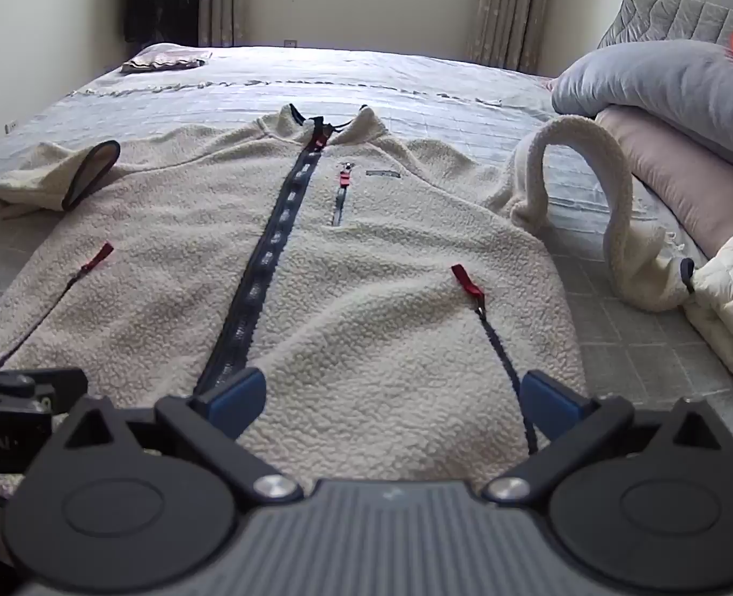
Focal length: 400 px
1. what depth is the spot at x=224, y=23 at
I need it in centimeters.
187.2
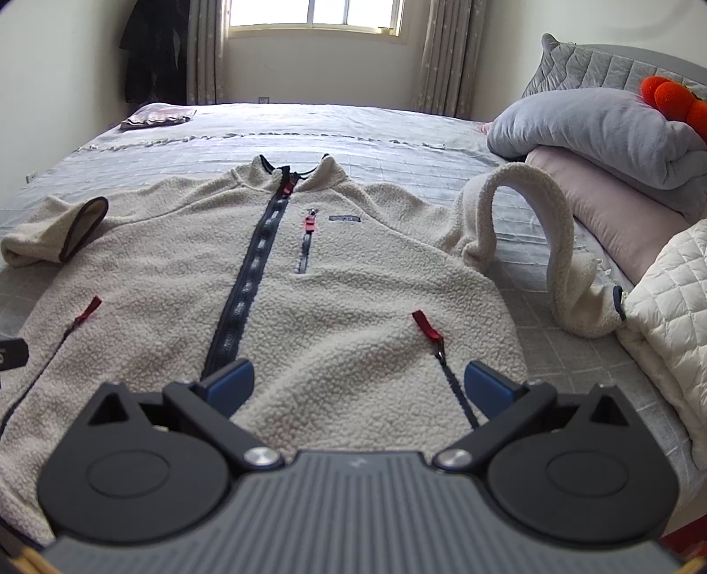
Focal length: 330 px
2. what depth is the spot at x=120, y=82 at
I need it in centimeters.
147.8
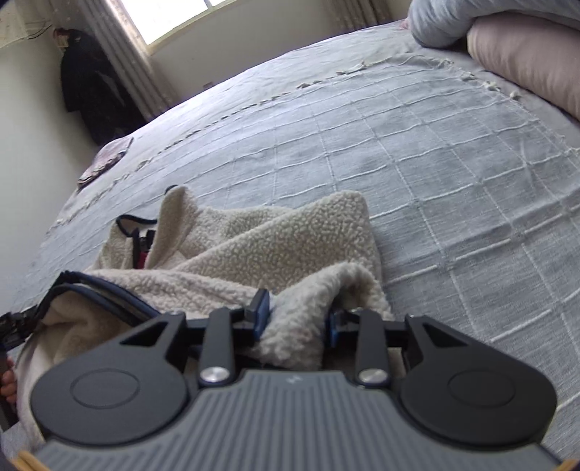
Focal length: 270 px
3. what depth is the spot at x=334, y=31 at
I need it in centimeters.
164.2
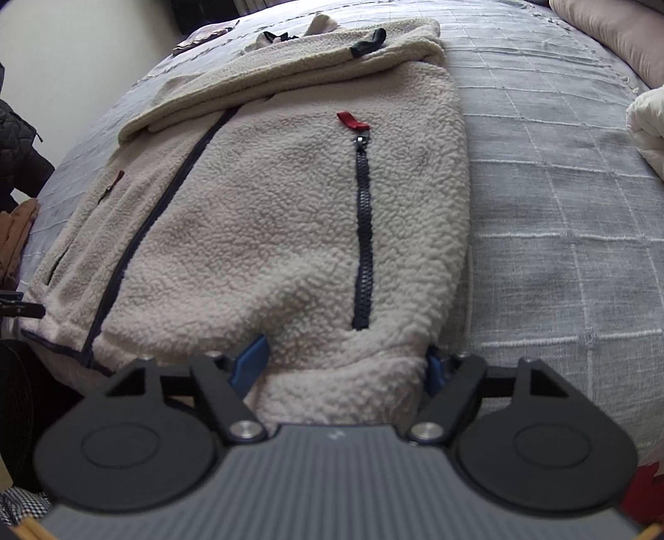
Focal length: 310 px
4. what depth is the spot at x=545, y=69 at
I need it in centimeters.
26.9
